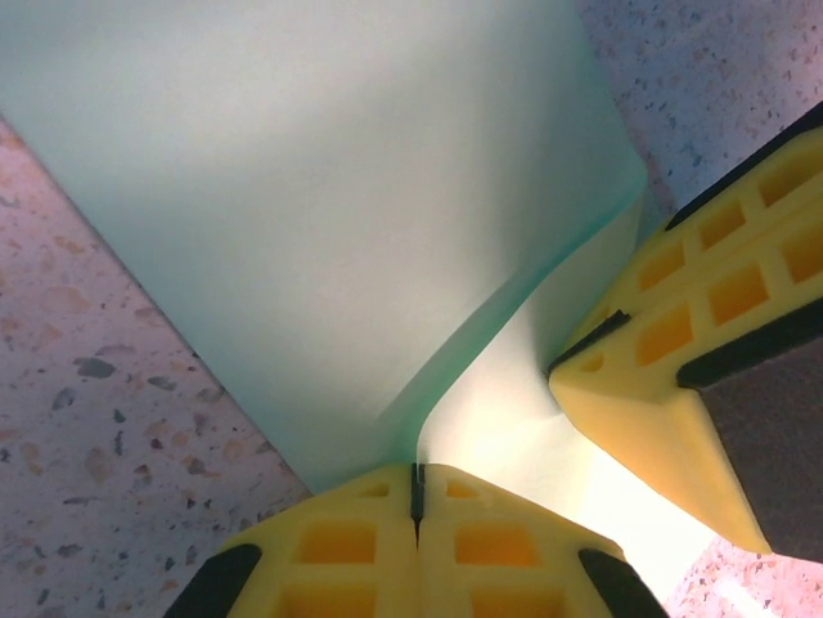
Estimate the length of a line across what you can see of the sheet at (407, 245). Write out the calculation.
Physical span ≈ 10.0 cm
Edge pixels: (109, 245), (635, 245)
Apparent span = 635 - 109 = 526 px
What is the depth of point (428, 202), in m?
0.09
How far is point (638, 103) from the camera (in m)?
0.11
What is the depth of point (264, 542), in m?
0.06
